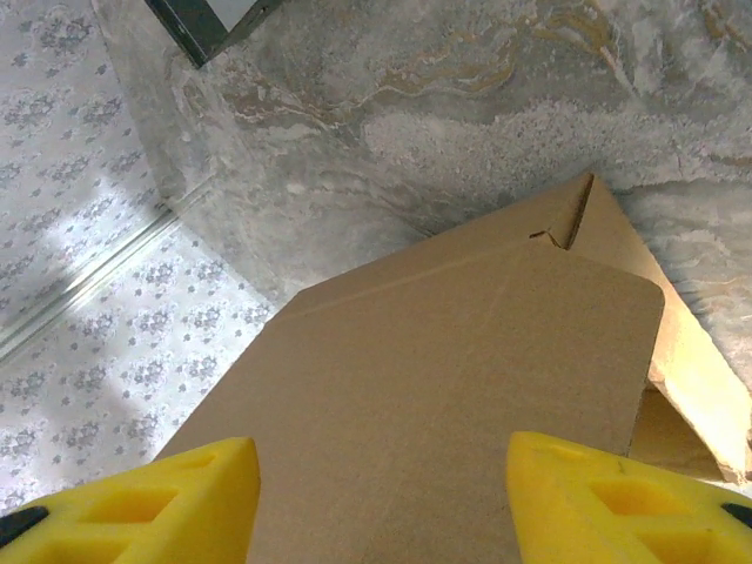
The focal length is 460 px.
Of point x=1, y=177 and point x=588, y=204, point x=588, y=204 is lower.
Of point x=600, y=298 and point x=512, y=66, point x=512, y=66 is lower.
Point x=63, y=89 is 58 mm above the work surface.
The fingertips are 160 mm off the work surface.
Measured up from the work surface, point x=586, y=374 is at 109 mm.
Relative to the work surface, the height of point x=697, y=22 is 0 mm.
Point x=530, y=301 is 86 mm above the work surface.
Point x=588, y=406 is 117 mm above the work surface.
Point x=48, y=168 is 116 mm above the work surface.
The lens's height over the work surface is 172 mm.
